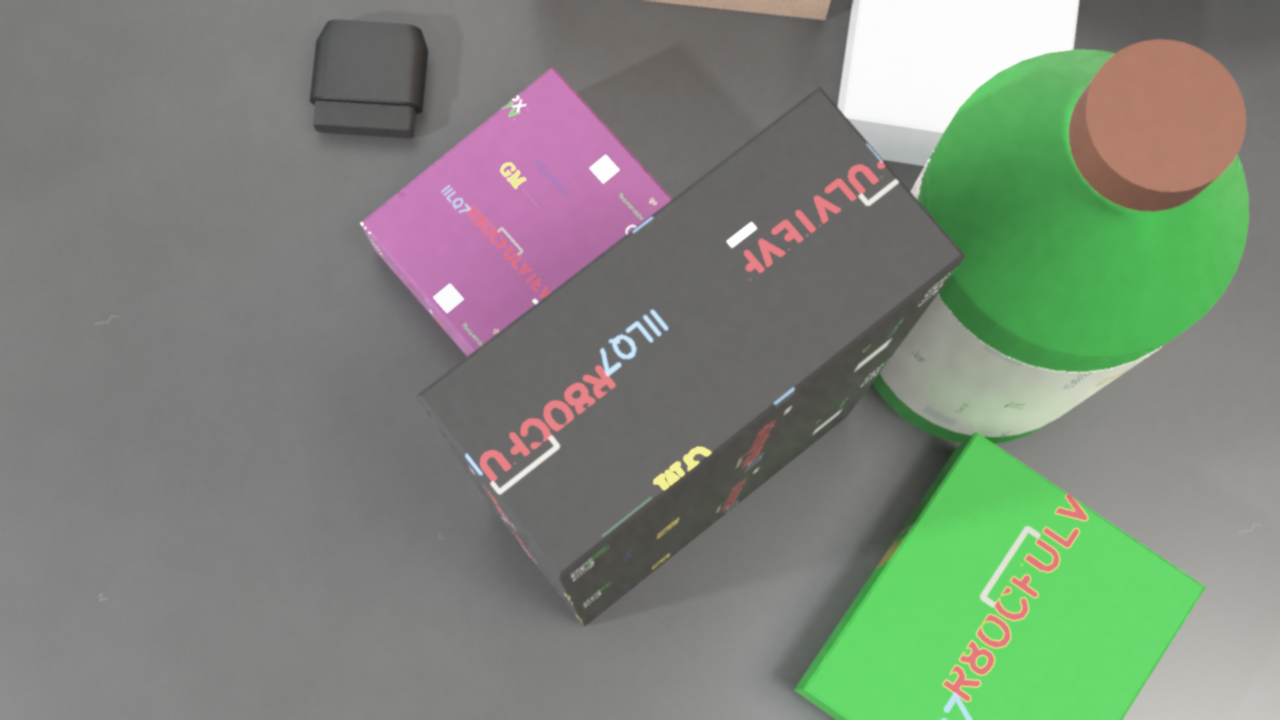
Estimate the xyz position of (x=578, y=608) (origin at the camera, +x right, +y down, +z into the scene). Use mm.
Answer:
(-14, 58, 402)

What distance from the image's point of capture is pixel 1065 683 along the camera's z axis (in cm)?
45.1

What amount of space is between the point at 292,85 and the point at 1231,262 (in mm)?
278

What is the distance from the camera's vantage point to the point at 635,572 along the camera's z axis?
1.421ft

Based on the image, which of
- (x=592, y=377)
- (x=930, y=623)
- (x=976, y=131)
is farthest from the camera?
(x=930, y=623)

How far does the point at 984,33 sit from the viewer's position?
484mm

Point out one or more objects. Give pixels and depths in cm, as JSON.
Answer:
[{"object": "plug", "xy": [368, 78], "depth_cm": 50.1}, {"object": "box", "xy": [1002, 607], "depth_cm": 45.5}]

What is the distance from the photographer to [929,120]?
1.570ft

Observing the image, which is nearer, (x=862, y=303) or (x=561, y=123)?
(x=862, y=303)

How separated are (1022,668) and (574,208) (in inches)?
6.76

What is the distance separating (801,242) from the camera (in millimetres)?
319

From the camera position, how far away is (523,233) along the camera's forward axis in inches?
18.63

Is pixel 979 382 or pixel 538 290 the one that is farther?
pixel 538 290

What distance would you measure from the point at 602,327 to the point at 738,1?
223 mm

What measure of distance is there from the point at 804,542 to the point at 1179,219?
17.4 centimetres

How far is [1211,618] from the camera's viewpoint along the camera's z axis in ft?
1.585

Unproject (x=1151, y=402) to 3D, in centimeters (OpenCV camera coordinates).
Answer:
(14.7, 1.2, 49.5)

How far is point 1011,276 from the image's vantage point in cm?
36.2
